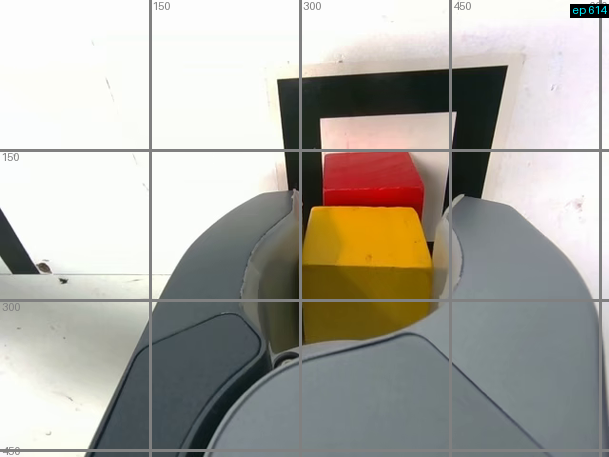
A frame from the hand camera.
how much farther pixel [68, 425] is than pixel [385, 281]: 23.1 cm
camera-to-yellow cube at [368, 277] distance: 11.1 cm
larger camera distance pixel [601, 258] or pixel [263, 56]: pixel [601, 258]
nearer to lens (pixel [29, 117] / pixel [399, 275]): pixel [399, 275]
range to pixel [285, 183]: 19.1 cm
